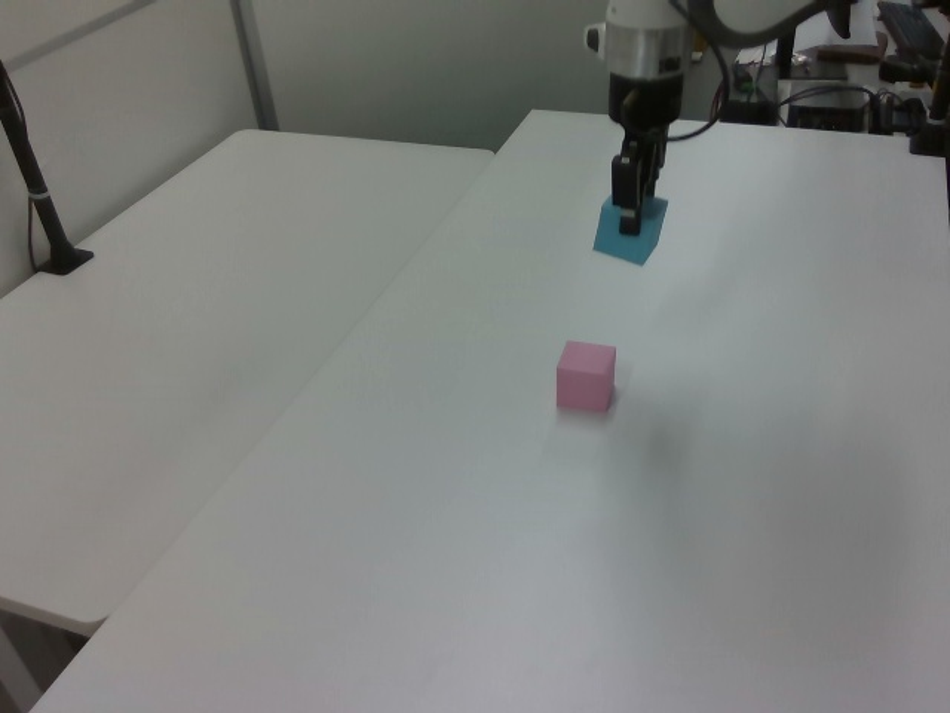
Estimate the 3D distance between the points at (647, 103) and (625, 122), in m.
0.031
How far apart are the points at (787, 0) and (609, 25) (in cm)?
19.4
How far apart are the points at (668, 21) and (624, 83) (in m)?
0.078
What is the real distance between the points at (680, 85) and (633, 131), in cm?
6.5
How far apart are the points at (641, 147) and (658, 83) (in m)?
0.065
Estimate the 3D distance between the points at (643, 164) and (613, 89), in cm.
8.5
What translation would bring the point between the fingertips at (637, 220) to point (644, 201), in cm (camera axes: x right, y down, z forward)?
1.1, -2.4, 1.3
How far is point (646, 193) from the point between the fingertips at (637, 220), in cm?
3.5
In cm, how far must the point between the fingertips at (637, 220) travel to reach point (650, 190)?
3.8
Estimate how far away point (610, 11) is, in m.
0.888
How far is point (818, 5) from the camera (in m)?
0.757
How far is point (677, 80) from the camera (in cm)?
92.1
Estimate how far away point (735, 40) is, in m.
0.785
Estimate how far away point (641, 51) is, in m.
0.881
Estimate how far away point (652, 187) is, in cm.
103.6
